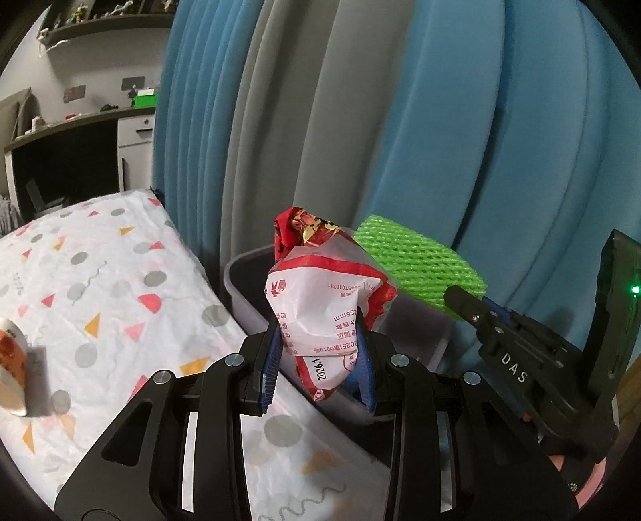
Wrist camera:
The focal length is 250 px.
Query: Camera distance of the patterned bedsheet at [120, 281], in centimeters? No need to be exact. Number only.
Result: 23
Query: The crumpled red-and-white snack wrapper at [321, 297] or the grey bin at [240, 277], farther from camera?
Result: grey bin
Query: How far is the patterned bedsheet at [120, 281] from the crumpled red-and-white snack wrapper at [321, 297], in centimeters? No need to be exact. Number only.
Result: 28
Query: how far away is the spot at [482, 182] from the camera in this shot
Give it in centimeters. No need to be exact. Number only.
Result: 26
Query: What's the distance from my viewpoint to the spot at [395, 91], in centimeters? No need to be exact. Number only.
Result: 28
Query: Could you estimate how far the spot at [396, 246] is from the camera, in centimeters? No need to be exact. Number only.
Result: 18
